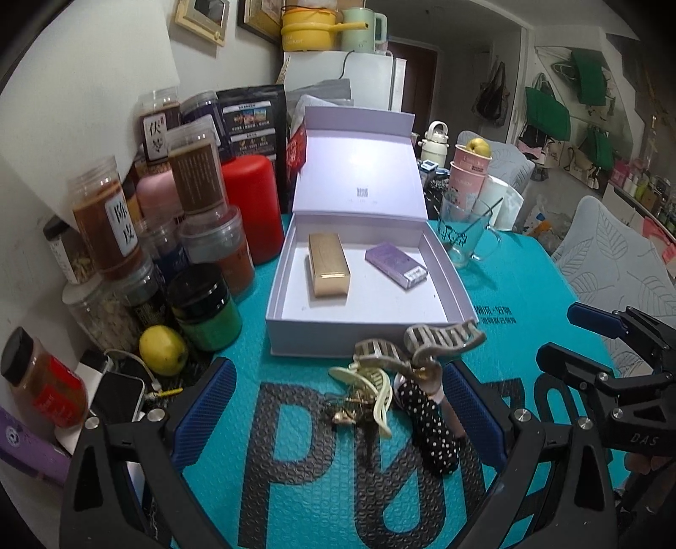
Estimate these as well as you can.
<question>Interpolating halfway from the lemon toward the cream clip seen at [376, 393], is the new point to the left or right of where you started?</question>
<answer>Right</answer>
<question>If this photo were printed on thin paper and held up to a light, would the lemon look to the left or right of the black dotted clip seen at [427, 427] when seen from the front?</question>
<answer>Left</answer>
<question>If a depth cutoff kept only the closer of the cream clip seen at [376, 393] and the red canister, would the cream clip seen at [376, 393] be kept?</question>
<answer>Yes</answer>
